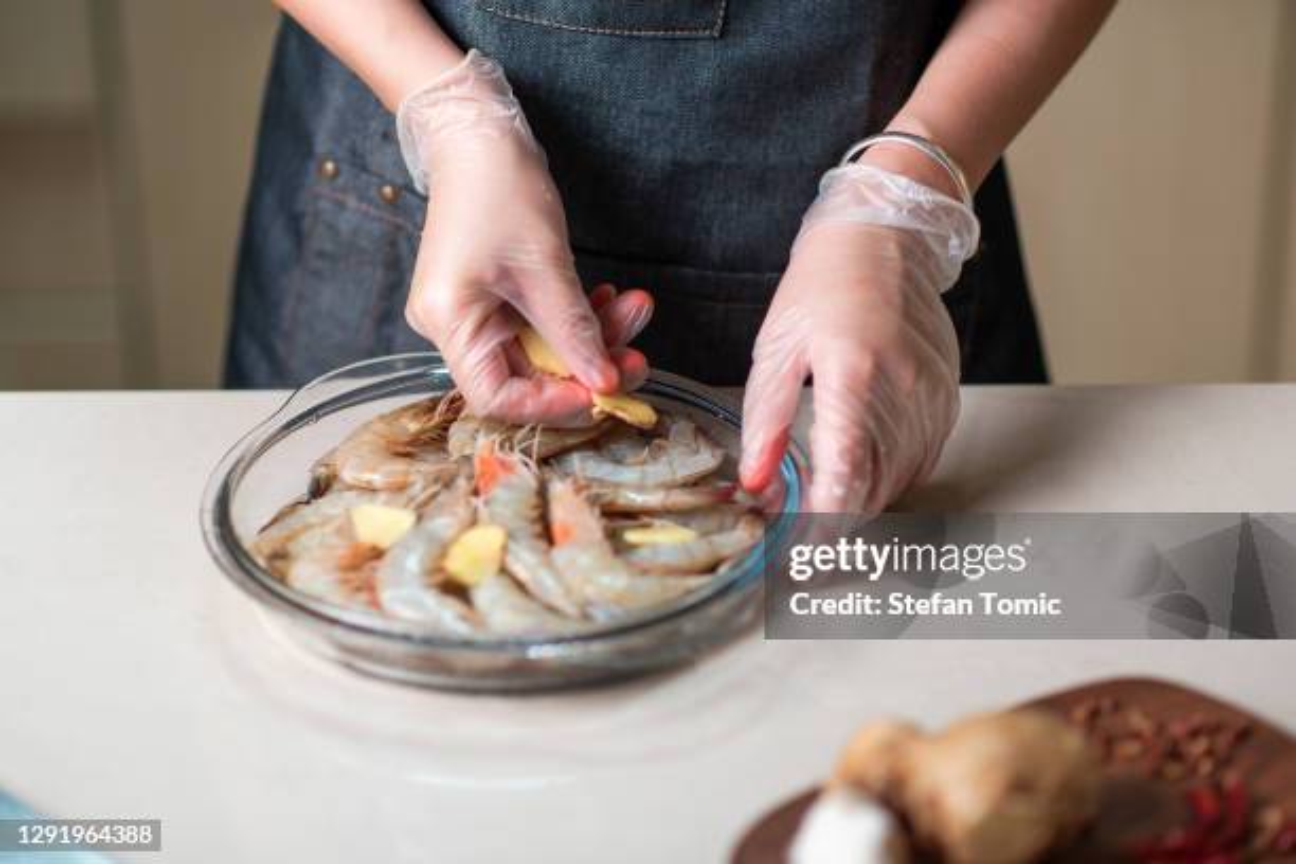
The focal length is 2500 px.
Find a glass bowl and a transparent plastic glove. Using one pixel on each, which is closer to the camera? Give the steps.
Glass bowl: at (439, 653), depth ≈ 92.0 cm
Transparent plastic glove: at (496, 250), depth ≈ 107.9 cm
Compare the depths: 92.0 < 107.9
Answer: glass bowl
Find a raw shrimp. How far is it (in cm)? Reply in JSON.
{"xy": [519, 524], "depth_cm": 98.4}
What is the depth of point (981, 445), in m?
1.13
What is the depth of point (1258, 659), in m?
0.98
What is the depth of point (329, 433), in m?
1.09
